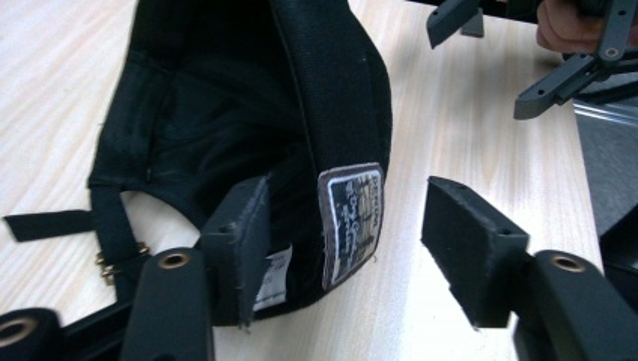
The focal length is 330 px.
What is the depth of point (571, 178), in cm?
22.5
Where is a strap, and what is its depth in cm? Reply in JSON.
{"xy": [47, 224], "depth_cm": 19.6}
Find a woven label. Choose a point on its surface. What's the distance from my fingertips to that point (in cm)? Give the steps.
Where the fingertips would meet: at (346, 202), depth ≈ 11.4 cm
Woven label: at (349, 221), depth ≈ 9.0 cm
Ahead = object depth - fingertip depth = 9.0 - 11.4 = -2.4 cm
Right of the fingertips ≈ -0.1 cm
Down from the fingertips ≈ 0.4 cm
Straight-line distance = sqrt(ahead^2 + right^2 + down^2) = sqrt((-2.4)^2 + (-0.1)^2 + 0.4^2) = 2.4 cm
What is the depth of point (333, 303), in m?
0.177
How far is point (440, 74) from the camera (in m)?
0.276
